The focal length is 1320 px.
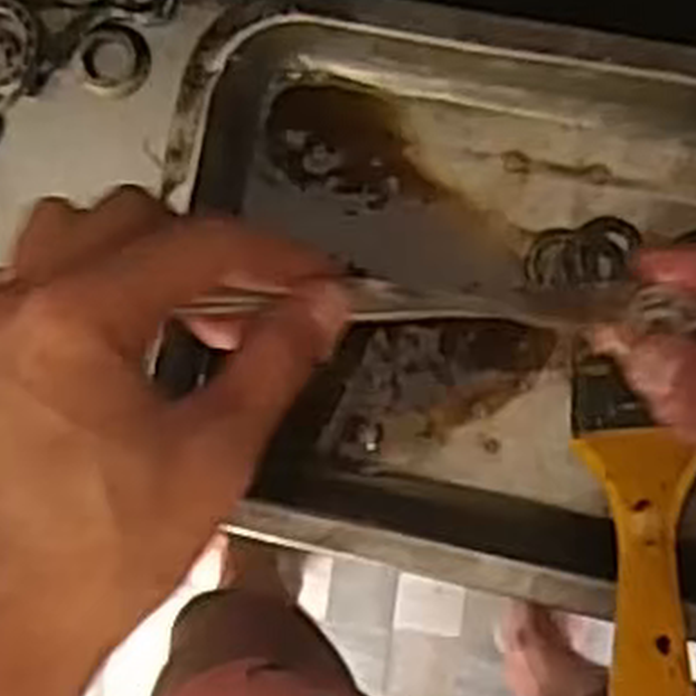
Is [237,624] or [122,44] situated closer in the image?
[122,44]

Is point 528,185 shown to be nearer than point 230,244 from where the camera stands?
No

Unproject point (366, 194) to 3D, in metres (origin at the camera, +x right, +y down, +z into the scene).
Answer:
(0.007, -0.057, 0.488)

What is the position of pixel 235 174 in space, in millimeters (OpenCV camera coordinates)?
(-41, -63, 477)

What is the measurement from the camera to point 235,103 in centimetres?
46.9

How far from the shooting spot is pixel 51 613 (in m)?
0.331

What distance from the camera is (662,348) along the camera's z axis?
0.376 metres

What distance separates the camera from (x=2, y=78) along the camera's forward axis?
1.651 feet

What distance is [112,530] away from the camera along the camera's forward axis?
1.094 ft

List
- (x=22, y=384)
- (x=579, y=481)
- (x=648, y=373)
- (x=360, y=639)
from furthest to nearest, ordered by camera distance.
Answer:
1. (x=360, y=639)
2. (x=579, y=481)
3. (x=648, y=373)
4. (x=22, y=384)

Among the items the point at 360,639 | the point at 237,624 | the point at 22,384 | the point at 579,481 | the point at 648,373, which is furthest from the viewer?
the point at 360,639

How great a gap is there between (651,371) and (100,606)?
164 millimetres

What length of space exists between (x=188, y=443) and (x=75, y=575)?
42 mm

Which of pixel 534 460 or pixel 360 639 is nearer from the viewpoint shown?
pixel 534 460

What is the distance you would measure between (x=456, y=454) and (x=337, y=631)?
0.961 metres

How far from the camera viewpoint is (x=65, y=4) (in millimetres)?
494

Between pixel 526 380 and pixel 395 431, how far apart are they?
54mm

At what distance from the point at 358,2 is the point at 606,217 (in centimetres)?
11.8

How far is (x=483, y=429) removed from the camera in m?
0.482

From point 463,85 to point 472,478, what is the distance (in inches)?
5.65

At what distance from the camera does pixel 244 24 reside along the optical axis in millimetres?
456

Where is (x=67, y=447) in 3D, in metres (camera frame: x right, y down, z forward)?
(-0.069, 0.024, 0.333)

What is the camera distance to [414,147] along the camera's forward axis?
0.484m
